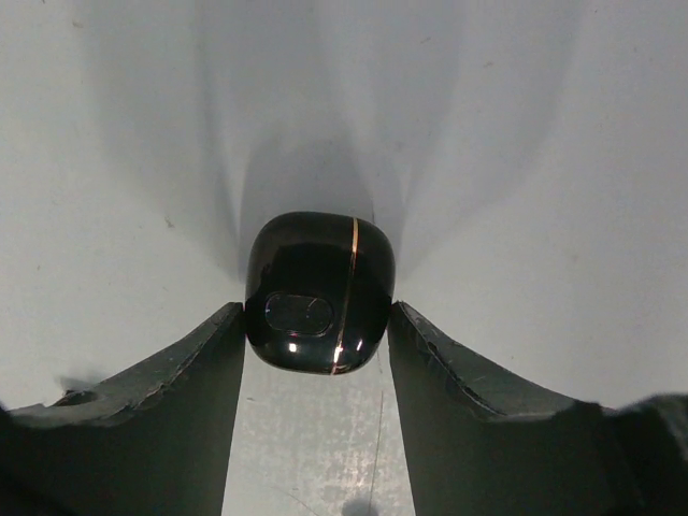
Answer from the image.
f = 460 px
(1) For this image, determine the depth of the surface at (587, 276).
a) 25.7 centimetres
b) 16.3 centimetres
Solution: b) 16.3 centimetres
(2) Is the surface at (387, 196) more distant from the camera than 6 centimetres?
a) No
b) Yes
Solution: b) Yes
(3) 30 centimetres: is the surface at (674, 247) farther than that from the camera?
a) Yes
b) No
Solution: b) No
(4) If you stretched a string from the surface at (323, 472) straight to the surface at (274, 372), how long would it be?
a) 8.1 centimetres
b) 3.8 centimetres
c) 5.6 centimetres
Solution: c) 5.6 centimetres
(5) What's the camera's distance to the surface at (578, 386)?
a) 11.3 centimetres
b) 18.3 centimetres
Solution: b) 18.3 centimetres
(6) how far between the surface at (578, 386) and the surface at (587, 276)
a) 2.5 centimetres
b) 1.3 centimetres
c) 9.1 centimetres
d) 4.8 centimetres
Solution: d) 4.8 centimetres
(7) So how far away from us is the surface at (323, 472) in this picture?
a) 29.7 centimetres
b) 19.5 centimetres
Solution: b) 19.5 centimetres
